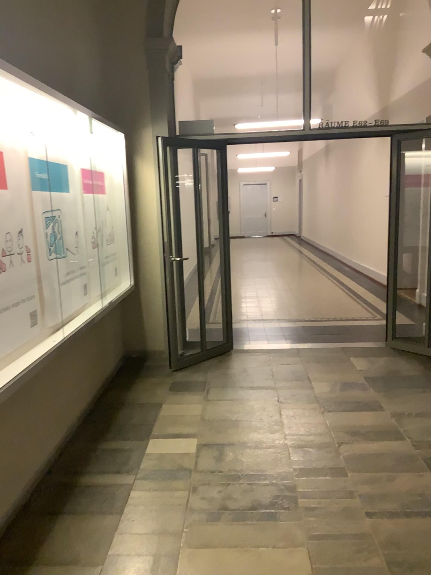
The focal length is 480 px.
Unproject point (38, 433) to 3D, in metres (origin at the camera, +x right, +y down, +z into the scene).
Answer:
(-1.02, 0.88, 2.77)

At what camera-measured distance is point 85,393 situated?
11.9 ft

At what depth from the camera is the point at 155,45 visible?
4367 mm

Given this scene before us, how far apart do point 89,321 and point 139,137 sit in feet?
6.59

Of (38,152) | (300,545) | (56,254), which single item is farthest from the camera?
(56,254)

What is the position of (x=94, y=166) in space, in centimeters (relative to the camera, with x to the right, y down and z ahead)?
(-94, -90, 375)

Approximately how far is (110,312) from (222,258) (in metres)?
1.35

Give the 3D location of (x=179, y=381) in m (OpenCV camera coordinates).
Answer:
(-0.30, 0.88, 4.18)

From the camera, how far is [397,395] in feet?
12.2

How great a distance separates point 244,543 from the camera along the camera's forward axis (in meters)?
2.20

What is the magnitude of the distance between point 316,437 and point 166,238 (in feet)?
7.08

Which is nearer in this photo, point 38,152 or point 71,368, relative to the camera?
point 38,152

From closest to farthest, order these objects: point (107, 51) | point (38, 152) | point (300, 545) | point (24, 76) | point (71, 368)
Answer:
point (300, 545) < point (24, 76) < point (38, 152) < point (71, 368) < point (107, 51)

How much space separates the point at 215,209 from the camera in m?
4.78

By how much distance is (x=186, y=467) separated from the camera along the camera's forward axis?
2.83m

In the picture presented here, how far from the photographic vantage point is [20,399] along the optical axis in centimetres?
252

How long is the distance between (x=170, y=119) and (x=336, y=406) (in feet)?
9.81

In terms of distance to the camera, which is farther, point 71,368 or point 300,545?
point 71,368

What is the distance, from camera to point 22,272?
253 centimetres

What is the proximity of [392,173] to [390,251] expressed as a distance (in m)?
0.76

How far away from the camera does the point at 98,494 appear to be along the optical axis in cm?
260

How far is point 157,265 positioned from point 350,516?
2.78 meters

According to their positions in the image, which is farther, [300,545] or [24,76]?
[24,76]
